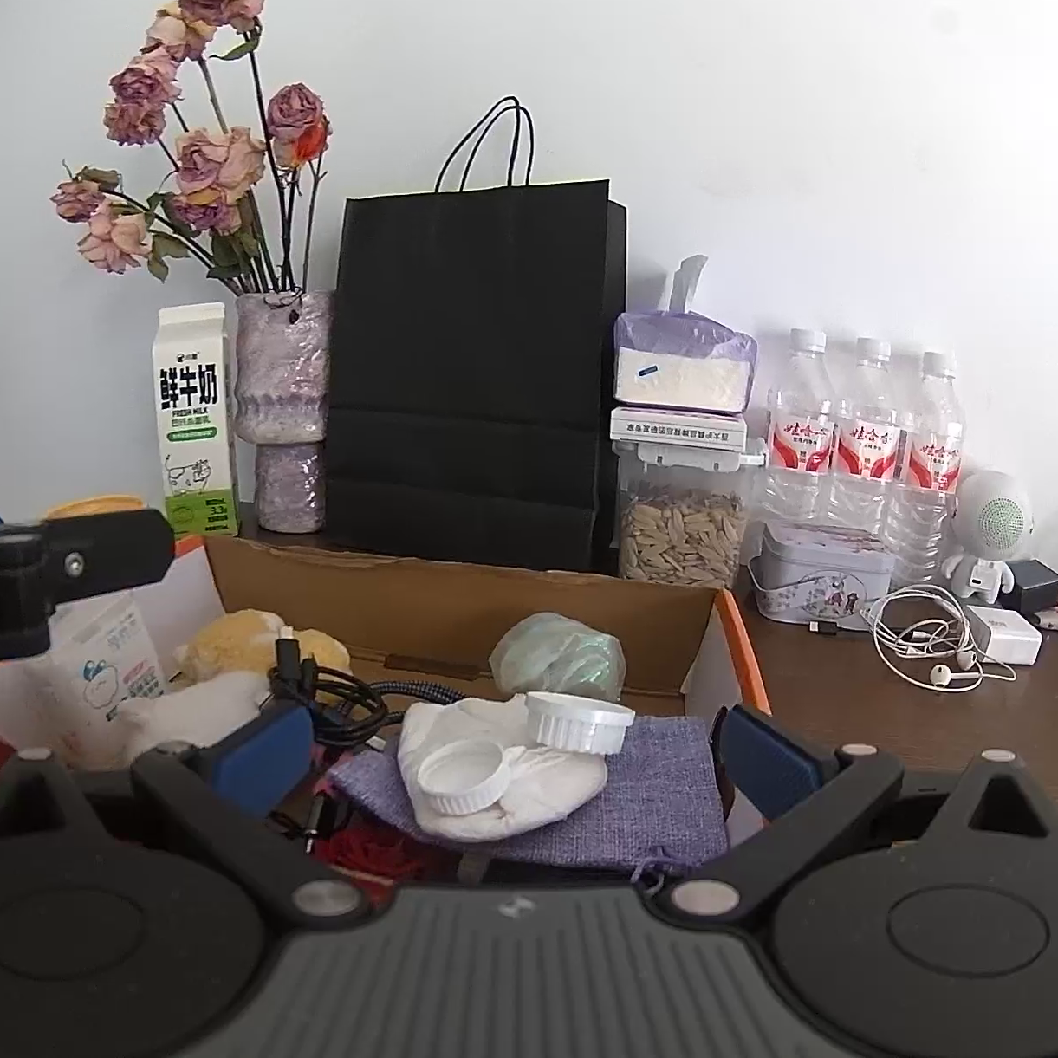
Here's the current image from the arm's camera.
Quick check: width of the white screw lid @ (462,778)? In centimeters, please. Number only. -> 2.9
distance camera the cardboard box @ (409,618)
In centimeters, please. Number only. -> 37.1
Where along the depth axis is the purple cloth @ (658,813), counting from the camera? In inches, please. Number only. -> 8.3
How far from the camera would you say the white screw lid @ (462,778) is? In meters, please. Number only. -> 0.193
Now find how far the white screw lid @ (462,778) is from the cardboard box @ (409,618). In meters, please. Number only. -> 0.187
